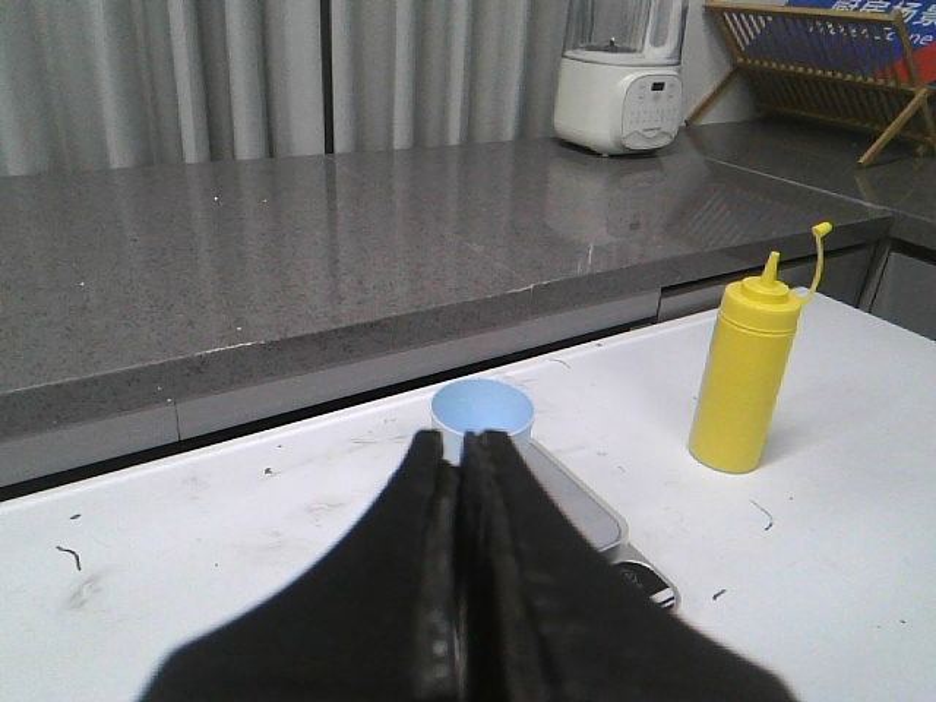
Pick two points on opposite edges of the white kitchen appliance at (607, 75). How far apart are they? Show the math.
Actual size ≈ 21.9 cm
Opposite edges: (559, 73), (679, 79)
Apparent size = √((679 − 559)² + (79 − 73)²) = 120 px
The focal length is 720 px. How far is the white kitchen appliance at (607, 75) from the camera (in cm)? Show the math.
Depth = focal length × actual size / apparent size = 720 × 21.9 / 120 = 131.4 cm
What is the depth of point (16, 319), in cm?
64.6
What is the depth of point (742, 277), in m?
0.994
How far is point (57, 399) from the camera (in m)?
0.563
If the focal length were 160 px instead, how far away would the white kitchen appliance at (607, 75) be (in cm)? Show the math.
Depth = focal length × actual size / apparent size = 160 × 21.9 / 120 = 29.2 cm
